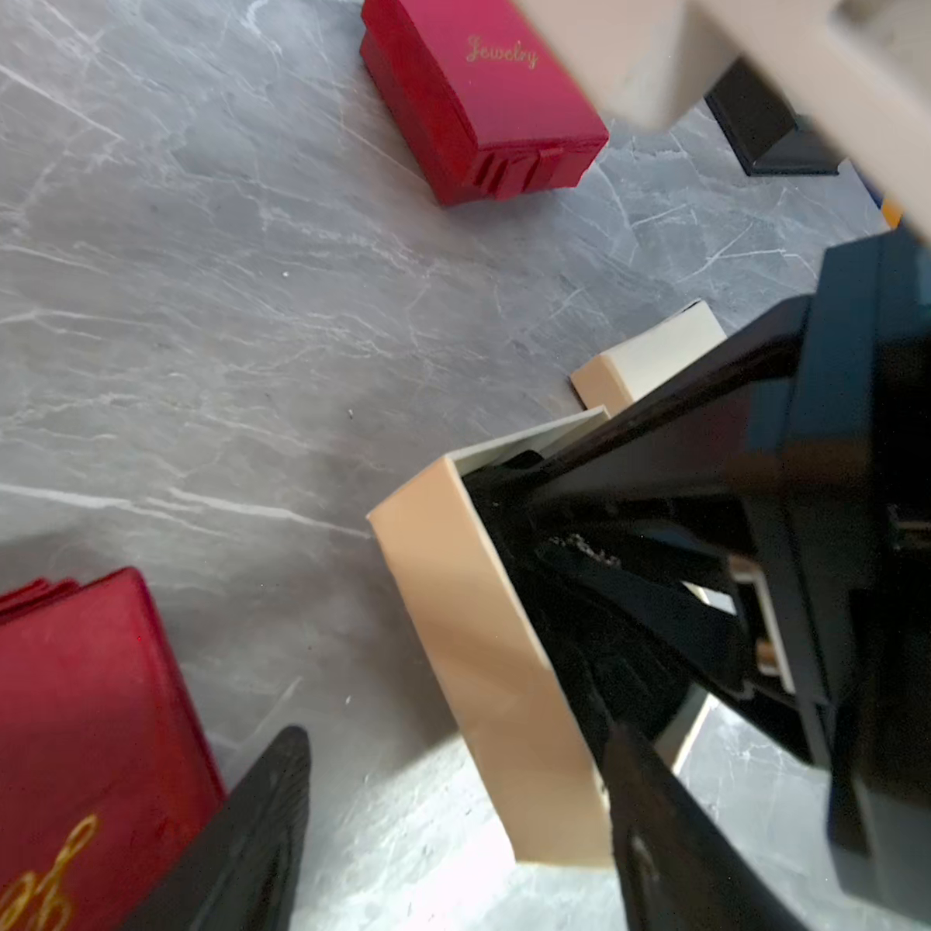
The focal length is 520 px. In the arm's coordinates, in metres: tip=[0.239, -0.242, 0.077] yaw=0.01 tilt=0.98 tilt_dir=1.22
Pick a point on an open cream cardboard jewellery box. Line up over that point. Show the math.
Open cream cardboard jewellery box: pixel (475, 644)
Where the gripper would land: (357, 735)
Offset right in the image ≈ 0.011 m
Offset up in the image ≈ 0.019 m
Image right, in the arm's axes = (cos(yaw), sin(yaw)) = (cos(0.01), sin(0.01)) = (1.000, 0.010)
Image up, in the arm's axes = (-sin(yaw), cos(yaw)) = (-0.010, 1.000)
Move = offset right × image right + offset up × image up = 0.011 × (1.000, 0.010) + 0.019 × (-0.010, 1.000) = (0.011, 0.019) m
New position = tip + move = (0.239, -0.242) + (0.011, 0.019) = (0.250, -0.223) m
Distance to move = √(0.011² + 0.019²) = 0.022 m
Lined up already (within 0.02 m)? 0.022 ≥ 0.02, so no
